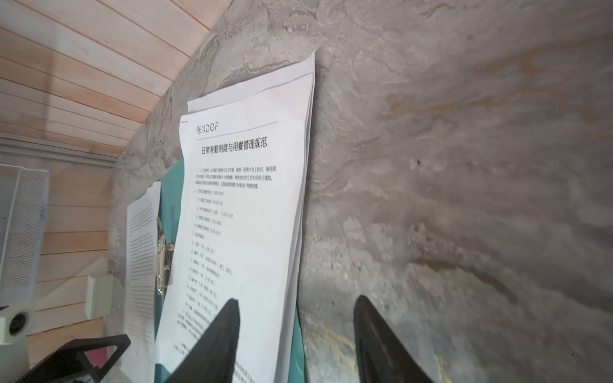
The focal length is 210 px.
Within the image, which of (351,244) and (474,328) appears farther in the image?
(351,244)

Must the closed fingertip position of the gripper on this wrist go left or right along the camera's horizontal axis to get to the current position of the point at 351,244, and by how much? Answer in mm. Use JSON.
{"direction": "right", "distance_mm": 38}

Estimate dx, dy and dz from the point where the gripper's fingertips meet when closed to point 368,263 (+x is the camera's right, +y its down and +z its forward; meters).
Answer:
(0.046, -0.009, 0.030)

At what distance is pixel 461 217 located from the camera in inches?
3.88

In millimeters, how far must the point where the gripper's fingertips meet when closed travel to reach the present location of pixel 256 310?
100

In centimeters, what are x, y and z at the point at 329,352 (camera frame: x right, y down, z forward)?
(2.4, 9.7, 13.5)

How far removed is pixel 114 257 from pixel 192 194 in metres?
0.462

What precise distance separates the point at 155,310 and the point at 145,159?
279mm

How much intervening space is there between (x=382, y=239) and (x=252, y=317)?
5.05 inches

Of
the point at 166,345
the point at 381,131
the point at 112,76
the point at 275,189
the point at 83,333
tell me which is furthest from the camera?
the point at 83,333

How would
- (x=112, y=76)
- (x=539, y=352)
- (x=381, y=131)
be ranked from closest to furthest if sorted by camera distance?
(x=539, y=352)
(x=381, y=131)
(x=112, y=76)

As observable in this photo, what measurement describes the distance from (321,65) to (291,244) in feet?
0.420

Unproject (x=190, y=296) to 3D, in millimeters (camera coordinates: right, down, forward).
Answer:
(-120, 121, 254)

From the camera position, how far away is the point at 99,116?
1.702 ft

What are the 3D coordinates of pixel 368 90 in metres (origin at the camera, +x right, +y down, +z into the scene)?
(0.048, -0.058, 0.134)

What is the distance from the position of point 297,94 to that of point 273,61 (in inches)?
2.03

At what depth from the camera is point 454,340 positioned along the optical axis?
0.096 m

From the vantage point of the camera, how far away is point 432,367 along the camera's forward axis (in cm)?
10.1

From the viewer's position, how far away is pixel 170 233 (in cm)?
31.9

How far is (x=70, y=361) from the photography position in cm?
26.9

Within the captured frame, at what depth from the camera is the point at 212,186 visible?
9.76 inches

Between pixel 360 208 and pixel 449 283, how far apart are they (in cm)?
5.4

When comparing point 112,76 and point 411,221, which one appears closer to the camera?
point 411,221

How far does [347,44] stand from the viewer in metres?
0.147

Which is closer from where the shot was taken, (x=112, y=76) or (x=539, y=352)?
(x=539, y=352)

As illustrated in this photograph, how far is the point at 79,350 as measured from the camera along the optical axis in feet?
0.888

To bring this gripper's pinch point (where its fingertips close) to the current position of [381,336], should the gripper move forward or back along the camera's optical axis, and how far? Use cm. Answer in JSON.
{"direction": "back", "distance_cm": 2.5}
